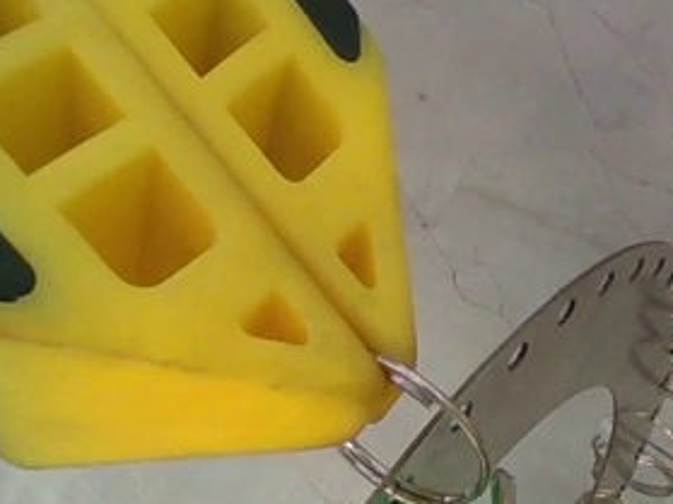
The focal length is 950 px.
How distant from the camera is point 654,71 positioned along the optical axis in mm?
314

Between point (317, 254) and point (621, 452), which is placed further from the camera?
point (621, 452)

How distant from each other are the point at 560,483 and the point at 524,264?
0.229ft

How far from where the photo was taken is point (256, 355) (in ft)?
0.29

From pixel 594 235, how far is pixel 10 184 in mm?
228

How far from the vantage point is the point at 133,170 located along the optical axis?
0.289 ft

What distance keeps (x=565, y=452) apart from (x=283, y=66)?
7.09 inches

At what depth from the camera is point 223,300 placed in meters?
0.09

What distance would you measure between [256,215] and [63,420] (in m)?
0.03

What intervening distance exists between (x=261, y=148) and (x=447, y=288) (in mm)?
190

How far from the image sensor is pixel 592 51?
1.064 feet

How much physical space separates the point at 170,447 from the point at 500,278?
0.20m

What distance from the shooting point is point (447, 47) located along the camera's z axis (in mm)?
341

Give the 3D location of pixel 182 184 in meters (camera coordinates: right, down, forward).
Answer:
(-0.014, -0.006, 0.089)

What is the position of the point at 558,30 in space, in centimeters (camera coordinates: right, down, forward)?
(8.0, -8.0, 33.4)

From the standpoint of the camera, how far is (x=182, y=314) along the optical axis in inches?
3.37

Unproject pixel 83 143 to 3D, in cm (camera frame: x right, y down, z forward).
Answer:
(-2.2, -0.9, 8.6)

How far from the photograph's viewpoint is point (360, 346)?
93mm

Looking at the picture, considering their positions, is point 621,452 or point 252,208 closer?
point 252,208

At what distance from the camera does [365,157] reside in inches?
3.94
